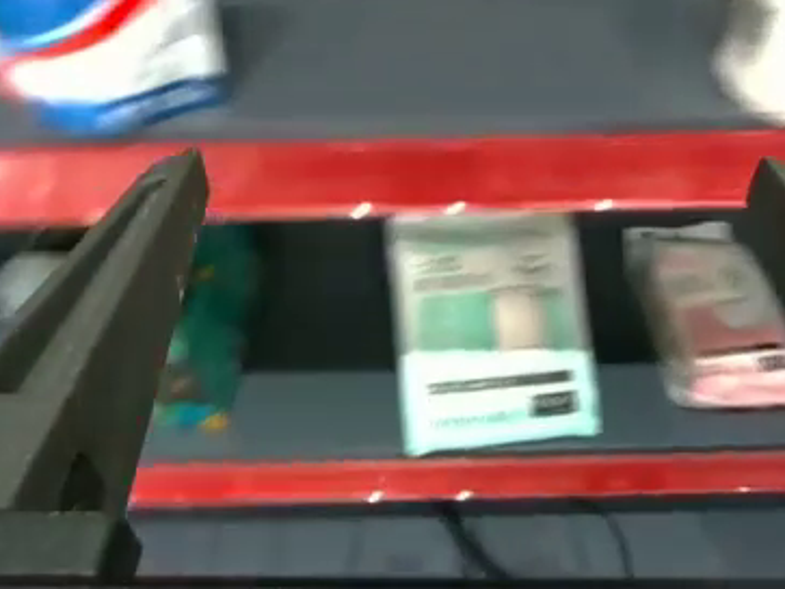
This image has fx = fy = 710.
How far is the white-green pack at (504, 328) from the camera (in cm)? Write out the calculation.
Physical size: about 16.7 cm
Endpoints: (398, 336), (585, 322)
Apparent size = sqrt((585 - 398)^2 + (336 - 322)^2) = 188 px
Distance = focal length * physical size / apparent size = 710 * 16.7 / 188 = 63.1 cm
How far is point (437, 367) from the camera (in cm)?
61.7
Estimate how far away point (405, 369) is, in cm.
61.7
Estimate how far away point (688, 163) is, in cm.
35.3
